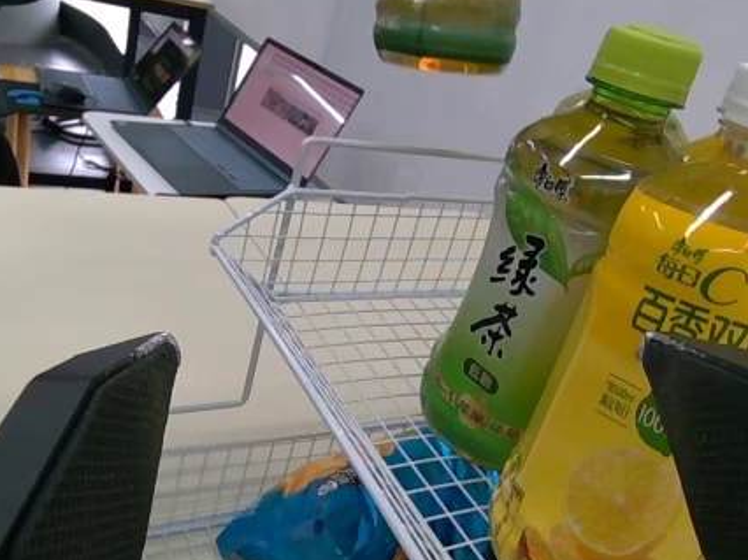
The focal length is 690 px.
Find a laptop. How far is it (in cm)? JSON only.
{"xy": [290, 99], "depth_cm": 126.9}
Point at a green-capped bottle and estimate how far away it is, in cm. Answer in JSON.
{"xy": [578, 160], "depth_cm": 20.8}
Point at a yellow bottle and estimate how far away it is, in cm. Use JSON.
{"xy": [731, 251], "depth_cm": 14.6}
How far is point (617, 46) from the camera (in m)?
0.204
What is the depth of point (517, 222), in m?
0.223
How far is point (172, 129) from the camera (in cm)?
130.2
